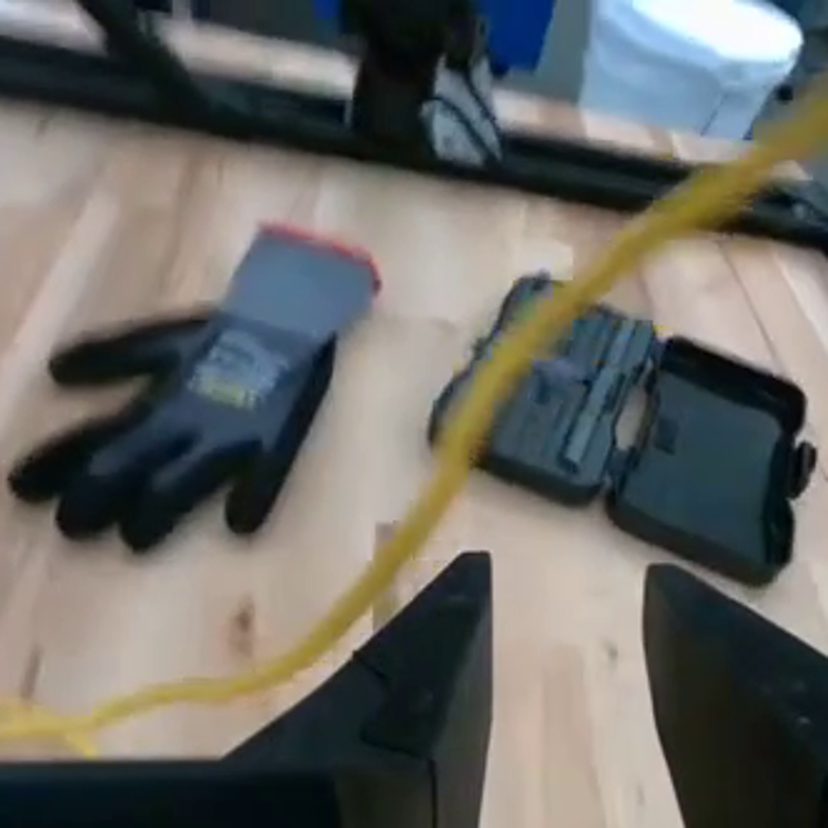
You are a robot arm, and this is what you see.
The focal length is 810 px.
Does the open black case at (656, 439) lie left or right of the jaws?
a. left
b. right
b.
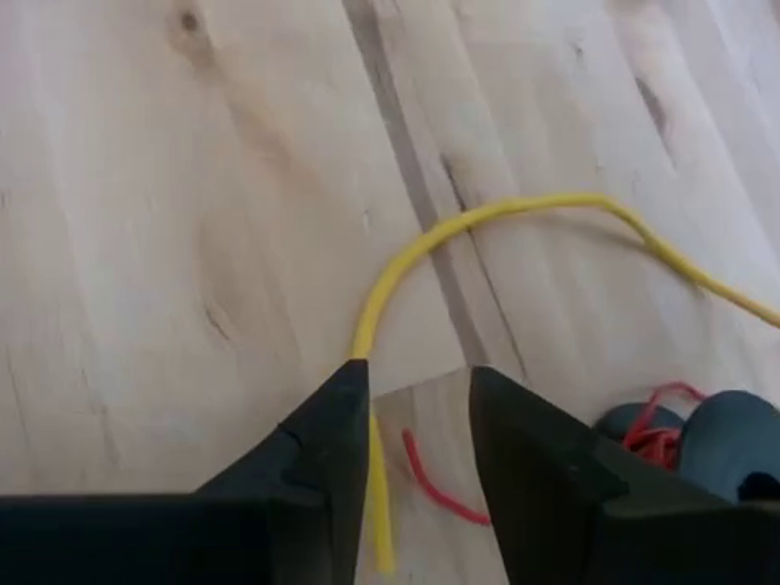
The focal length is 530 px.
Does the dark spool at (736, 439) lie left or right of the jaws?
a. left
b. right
b.
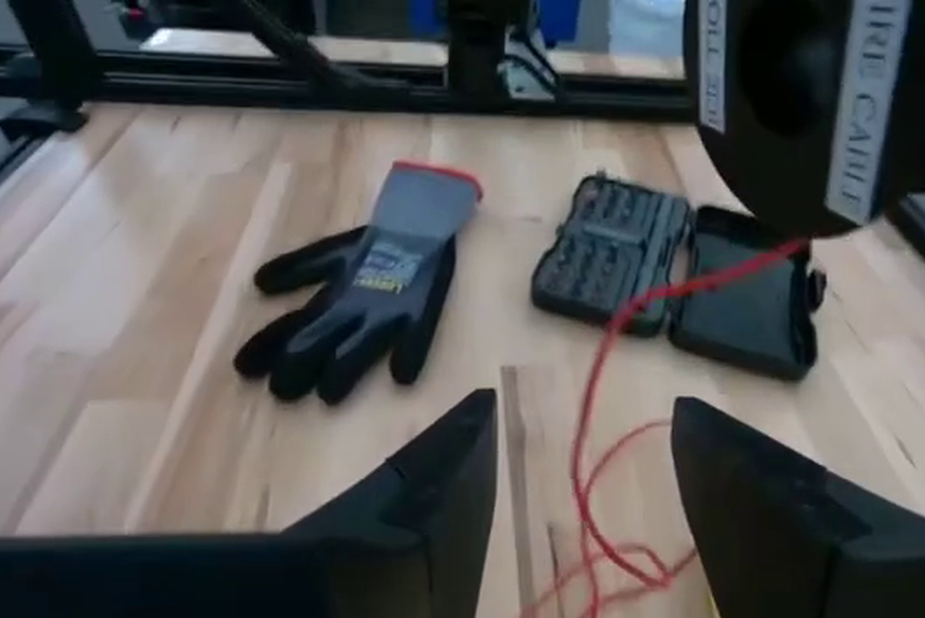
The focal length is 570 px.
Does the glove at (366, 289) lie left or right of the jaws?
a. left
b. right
a.
